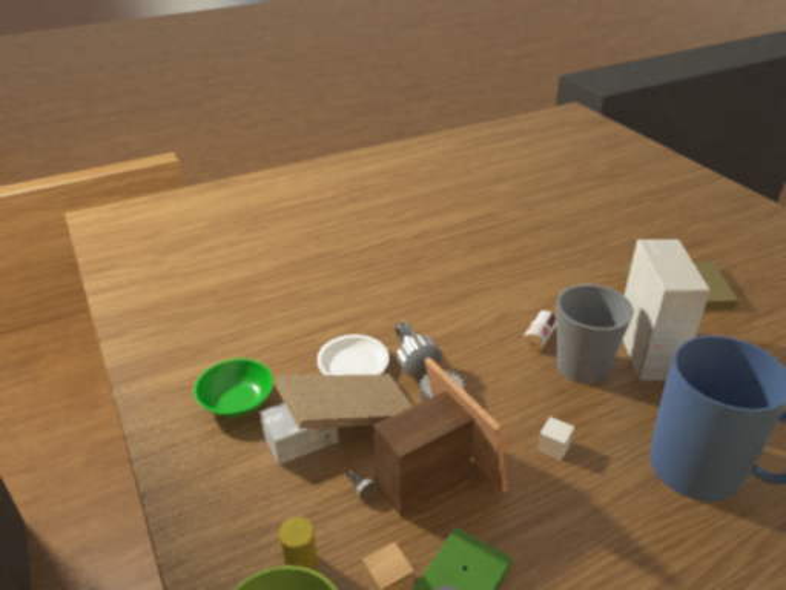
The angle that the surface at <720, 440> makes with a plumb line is 1 degree.
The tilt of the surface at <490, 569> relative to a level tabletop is 0 degrees.
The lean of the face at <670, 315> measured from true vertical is 0 degrees.
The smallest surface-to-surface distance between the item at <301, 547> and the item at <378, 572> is 42 millimetres.
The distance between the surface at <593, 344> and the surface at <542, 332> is 89 millimetres.
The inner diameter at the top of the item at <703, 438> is 93 millimetres.
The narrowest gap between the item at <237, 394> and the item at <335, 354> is 55 millimetres.
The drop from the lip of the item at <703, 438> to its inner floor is 120 millimetres.
